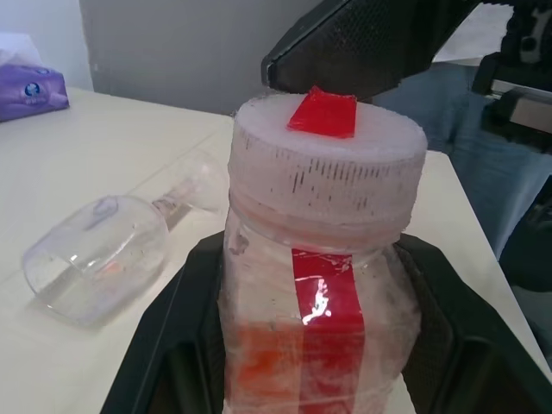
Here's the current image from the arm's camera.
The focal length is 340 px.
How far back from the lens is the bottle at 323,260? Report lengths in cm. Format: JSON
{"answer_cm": 6.7}
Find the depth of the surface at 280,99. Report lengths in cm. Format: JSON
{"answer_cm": 7.7}
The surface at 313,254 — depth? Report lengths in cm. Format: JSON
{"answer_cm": 6.6}
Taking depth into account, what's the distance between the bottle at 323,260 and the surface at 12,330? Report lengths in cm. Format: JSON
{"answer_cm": 24.2}
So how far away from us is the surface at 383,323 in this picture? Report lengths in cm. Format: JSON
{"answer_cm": 6.2}
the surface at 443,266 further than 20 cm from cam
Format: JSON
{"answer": false}
